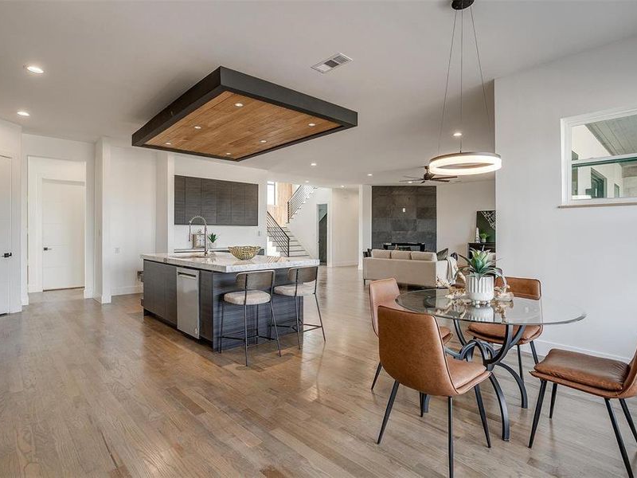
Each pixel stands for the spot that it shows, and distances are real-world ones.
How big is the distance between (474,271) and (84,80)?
4326 mm

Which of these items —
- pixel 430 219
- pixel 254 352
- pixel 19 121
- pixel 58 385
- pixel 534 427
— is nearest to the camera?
pixel 534 427

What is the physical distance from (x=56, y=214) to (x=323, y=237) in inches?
330

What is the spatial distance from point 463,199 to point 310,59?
9.32 metres

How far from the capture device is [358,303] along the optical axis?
609 cm

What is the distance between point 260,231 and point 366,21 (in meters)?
6.65

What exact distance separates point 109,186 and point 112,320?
9.12 ft

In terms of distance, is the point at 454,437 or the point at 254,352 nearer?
the point at 454,437

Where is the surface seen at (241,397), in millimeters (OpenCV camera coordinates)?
(-582, 1201, 2637)

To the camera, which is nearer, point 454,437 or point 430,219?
point 454,437

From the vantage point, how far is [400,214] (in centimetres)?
1180

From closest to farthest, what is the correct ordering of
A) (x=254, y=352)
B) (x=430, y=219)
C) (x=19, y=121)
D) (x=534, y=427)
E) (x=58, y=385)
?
(x=534, y=427), (x=58, y=385), (x=254, y=352), (x=19, y=121), (x=430, y=219)

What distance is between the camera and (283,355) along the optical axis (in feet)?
11.7

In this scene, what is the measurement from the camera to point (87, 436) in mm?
2132

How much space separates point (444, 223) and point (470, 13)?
31.8 feet

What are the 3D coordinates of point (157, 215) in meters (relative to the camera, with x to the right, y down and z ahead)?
(-3.41, -0.50, 7.39)

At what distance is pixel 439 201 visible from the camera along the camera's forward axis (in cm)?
1173

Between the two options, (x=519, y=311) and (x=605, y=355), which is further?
(x=605, y=355)

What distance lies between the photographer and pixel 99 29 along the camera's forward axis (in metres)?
2.84

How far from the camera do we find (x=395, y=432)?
2.16m

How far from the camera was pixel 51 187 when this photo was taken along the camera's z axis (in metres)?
7.54

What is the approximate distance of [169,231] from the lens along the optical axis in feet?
22.9

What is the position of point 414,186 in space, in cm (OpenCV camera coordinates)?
(327, -180, 1172)
